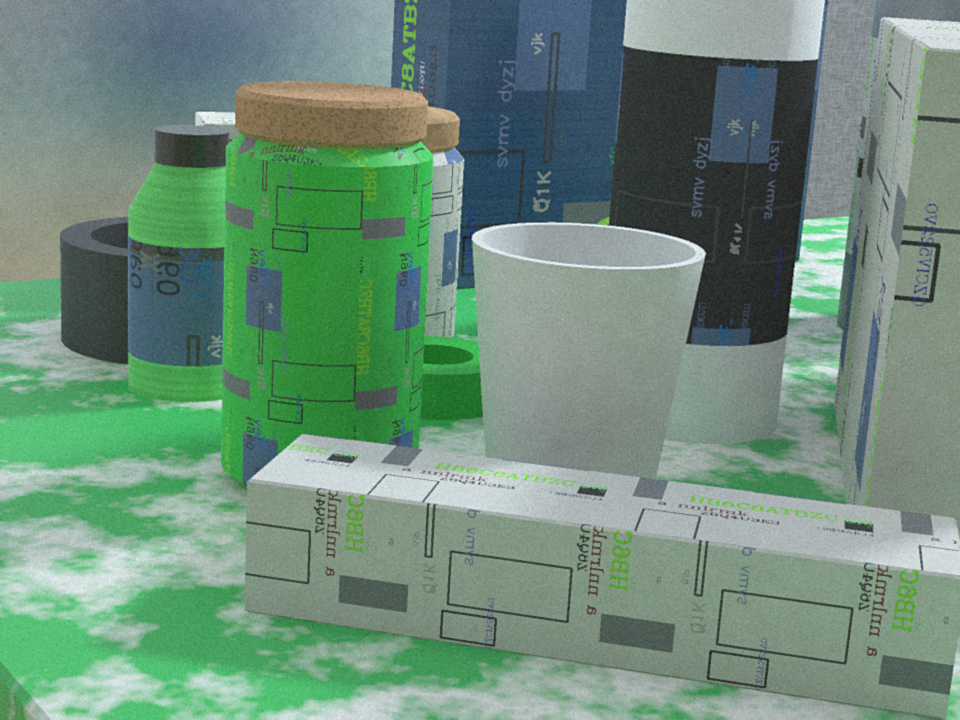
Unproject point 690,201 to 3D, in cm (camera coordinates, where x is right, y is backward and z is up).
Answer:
(8.0, -60.2, 6.0)

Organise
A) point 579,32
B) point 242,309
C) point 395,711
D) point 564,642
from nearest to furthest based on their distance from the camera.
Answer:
point 395,711
point 564,642
point 242,309
point 579,32

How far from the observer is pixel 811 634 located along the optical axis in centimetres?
41.2

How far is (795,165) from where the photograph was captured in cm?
61.0

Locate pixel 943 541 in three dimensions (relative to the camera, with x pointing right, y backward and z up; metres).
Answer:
(0.124, -0.422, -0.048)

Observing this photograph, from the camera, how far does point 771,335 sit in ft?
2.05

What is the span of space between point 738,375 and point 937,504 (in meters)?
0.15

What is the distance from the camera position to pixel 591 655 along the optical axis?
0.43m

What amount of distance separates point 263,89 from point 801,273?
52.6cm

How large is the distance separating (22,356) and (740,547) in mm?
389

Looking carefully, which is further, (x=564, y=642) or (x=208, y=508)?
(x=208, y=508)

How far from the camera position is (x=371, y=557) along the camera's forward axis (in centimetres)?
43.5

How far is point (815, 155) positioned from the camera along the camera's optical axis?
166.14 inches

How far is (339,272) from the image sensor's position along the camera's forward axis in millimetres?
506

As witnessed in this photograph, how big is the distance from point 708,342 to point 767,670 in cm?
21.7

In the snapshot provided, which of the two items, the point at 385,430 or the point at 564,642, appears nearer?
the point at 564,642

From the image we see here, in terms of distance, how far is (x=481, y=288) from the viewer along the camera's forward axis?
49.9 cm
